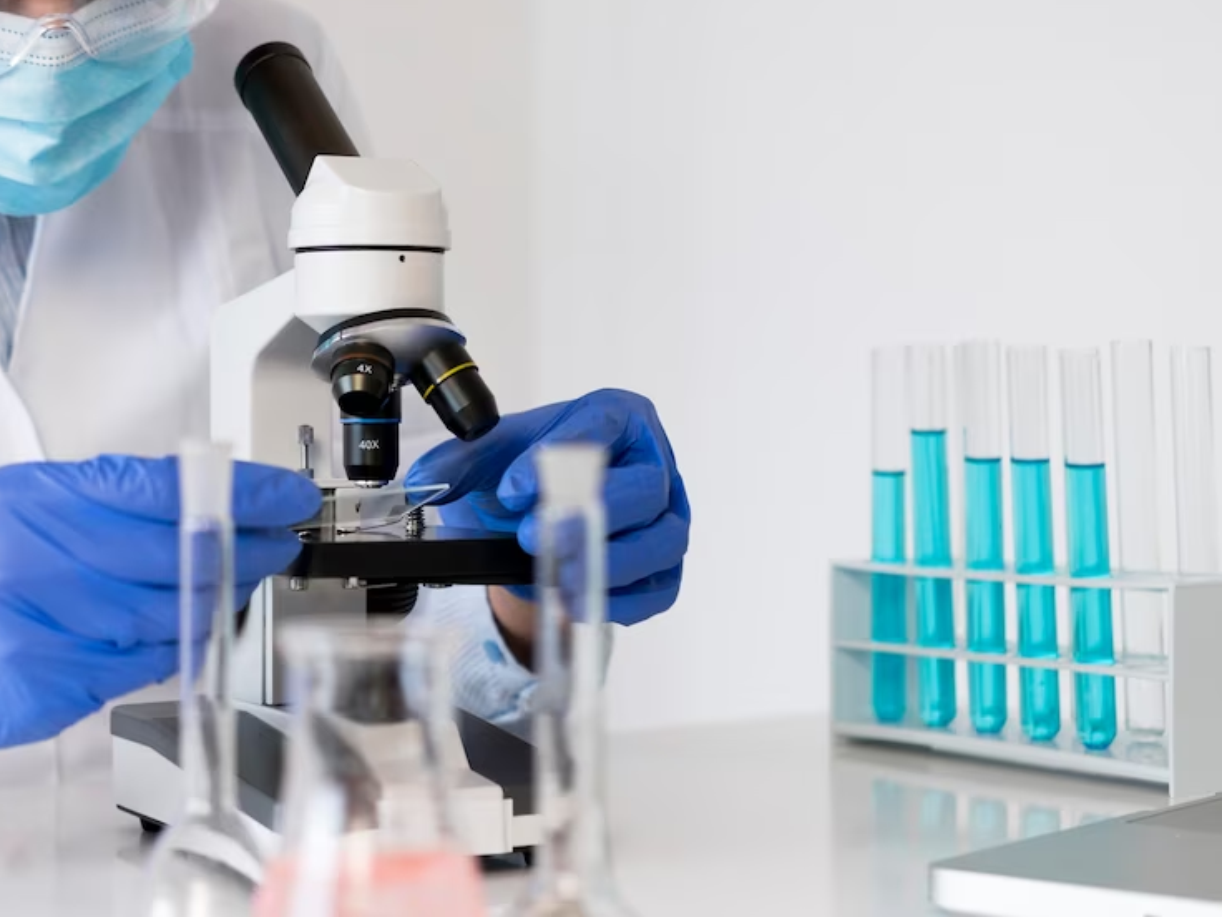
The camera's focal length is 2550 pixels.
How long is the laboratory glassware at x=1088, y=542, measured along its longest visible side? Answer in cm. approx. 18.8 cm
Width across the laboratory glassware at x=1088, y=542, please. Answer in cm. approx. 1.7 cm
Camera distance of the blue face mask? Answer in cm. approx. 121.6 cm
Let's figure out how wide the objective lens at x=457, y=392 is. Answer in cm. approx. 2.2 cm
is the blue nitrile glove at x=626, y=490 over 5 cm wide yes
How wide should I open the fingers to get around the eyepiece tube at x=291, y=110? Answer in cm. approx. 3.2 cm
